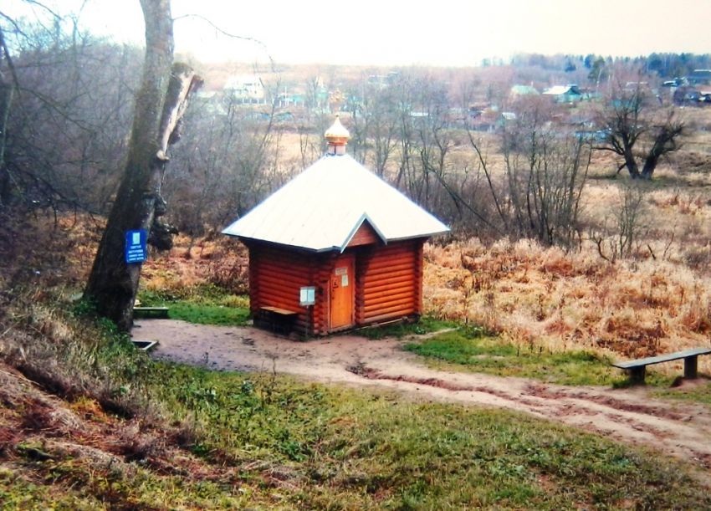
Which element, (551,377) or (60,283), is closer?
(551,377)

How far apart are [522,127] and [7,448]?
3226 centimetres

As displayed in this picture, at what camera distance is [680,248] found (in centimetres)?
2812

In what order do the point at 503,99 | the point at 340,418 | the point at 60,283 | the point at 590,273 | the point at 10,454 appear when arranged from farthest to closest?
the point at 503,99
the point at 590,273
the point at 60,283
the point at 340,418
the point at 10,454

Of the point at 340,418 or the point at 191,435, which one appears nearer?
the point at 191,435

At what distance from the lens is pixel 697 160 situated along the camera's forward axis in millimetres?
43844

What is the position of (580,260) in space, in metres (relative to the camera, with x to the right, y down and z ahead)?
(7.41, 0.16, 25.25)

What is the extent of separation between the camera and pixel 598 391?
1259cm

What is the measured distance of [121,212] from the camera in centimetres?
1444

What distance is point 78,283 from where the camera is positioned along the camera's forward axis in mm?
17938

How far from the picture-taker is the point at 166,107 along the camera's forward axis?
15.1 metres

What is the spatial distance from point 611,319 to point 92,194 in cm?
1566

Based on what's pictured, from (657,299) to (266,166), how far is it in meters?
22.2

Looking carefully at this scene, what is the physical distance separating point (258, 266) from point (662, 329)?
919cm

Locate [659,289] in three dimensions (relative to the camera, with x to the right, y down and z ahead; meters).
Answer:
(8.17, 0.92, 20.64)

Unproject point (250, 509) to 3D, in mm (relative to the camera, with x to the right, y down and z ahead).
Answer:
(-948, 2296, 6938)

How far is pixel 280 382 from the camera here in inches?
500

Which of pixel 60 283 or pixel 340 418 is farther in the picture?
pixel 60 283

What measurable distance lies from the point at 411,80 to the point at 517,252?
19.6 meters

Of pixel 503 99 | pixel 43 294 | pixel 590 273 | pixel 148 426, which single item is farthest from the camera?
pixel 503 99

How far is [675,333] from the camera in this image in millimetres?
16797

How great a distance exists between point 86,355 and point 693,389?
9268 mm

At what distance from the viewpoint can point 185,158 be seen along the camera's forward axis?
35.2 meters
